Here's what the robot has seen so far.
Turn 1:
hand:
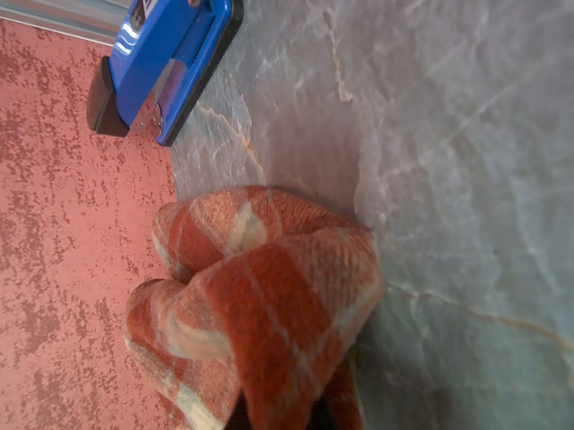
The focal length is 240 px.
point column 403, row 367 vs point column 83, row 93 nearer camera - point column 403, row 367
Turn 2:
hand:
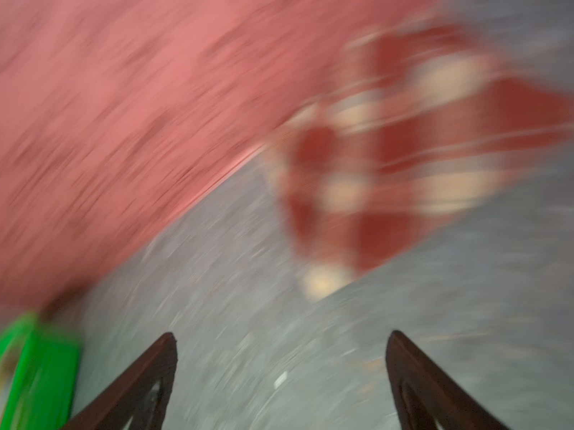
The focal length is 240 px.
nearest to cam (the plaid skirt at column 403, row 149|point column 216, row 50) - the plaid skirt at column 403, row 149
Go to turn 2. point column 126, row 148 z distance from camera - 331 mm
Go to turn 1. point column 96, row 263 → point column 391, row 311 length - 244 mm
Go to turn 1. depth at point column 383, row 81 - 81 mm
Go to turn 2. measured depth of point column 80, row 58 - 239 mm
